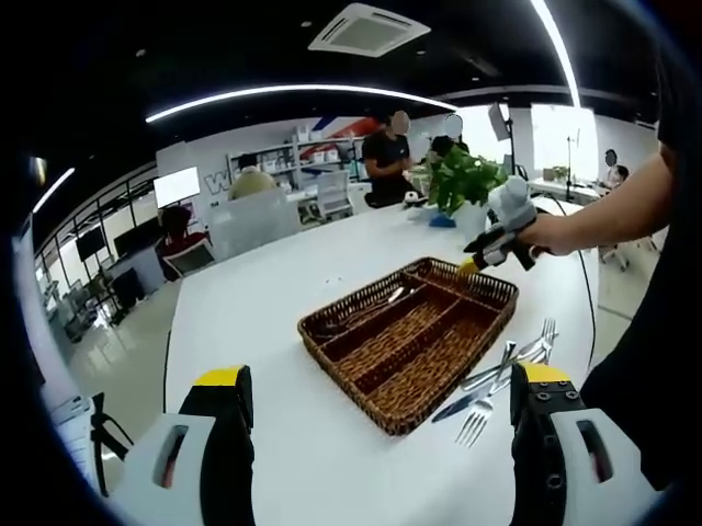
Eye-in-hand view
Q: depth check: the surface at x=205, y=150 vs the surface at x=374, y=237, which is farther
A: That would be the surface at x=205, y=150.
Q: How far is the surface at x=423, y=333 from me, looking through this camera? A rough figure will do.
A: Depth: 35cm.
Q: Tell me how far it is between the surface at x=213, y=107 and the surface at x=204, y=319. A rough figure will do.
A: I'd say 484cm.
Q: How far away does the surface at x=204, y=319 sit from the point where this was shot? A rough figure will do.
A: 48cm from the camera.
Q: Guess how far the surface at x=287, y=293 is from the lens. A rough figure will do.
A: 58cm.
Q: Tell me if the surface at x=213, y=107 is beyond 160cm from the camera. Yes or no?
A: Yes.
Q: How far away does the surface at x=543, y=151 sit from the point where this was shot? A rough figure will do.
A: Roughly 348cm.
